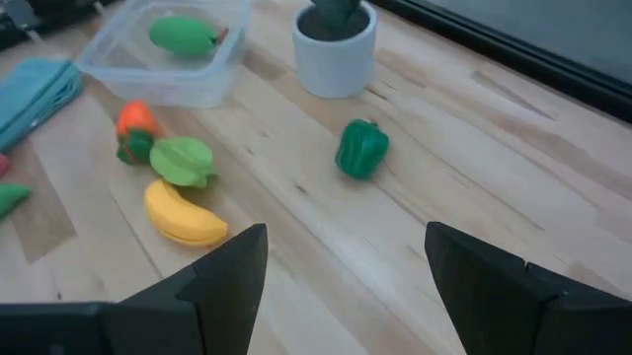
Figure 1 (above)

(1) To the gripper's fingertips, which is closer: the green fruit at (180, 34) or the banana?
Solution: banana
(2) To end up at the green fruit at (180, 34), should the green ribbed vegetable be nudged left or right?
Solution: left
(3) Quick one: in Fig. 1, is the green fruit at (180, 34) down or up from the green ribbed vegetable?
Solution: up
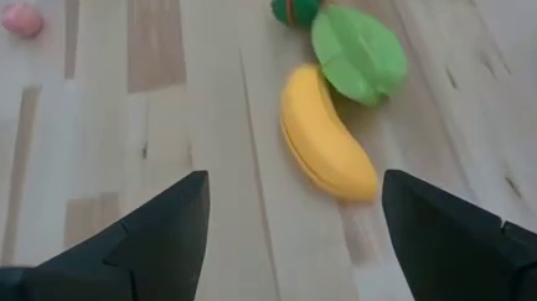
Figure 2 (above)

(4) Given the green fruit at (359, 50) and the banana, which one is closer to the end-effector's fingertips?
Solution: banana
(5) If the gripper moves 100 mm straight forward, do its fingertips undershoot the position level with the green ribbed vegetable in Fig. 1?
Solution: yes
